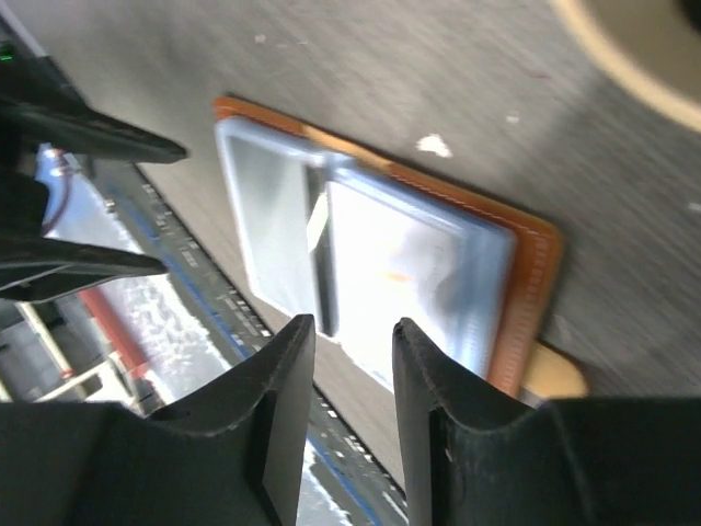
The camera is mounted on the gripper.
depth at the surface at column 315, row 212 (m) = 0.175
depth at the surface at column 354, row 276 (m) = 0.177
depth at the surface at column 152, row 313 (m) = 0.525
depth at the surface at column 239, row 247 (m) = 0.277
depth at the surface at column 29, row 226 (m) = 0.233
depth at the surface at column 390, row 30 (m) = 0.130
